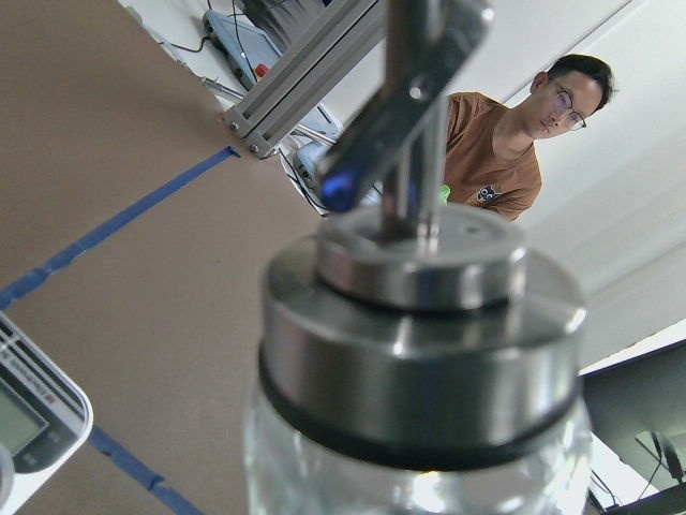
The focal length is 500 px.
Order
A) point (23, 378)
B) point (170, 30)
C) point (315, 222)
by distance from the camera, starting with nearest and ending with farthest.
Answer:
1. point (23, 378)
2. point (315, 222)
3. point (170, 30)

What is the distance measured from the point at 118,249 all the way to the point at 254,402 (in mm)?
153

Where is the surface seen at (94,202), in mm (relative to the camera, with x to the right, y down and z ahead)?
(-182, -39, 362)

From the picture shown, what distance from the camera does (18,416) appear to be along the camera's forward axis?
8.81 inches

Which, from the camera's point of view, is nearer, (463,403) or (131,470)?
(463,403)

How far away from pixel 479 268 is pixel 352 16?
1.282ft

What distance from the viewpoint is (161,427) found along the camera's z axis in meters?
0.30

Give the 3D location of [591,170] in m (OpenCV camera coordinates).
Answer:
(1.189, -0.414, 2.387)

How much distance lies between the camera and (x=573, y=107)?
4.406 feet

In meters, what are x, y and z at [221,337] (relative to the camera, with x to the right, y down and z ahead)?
(-0.094, 0.062, 0.378)

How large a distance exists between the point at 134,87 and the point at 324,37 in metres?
0.20

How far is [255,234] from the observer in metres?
0.49

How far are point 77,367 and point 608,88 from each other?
1.46 m

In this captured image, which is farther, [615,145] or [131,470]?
[615,145]

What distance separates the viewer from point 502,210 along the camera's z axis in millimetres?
1582

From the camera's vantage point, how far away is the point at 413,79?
0.16 meters

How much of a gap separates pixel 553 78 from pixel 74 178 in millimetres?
1351

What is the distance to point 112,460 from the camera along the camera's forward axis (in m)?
0.26

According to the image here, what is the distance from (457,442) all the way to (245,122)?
468mm

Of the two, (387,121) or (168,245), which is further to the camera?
(168,245)

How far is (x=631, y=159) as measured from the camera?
2.34 m

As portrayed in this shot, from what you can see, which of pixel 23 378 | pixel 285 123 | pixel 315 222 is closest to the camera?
pixel 23 378

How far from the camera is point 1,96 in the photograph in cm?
35.4
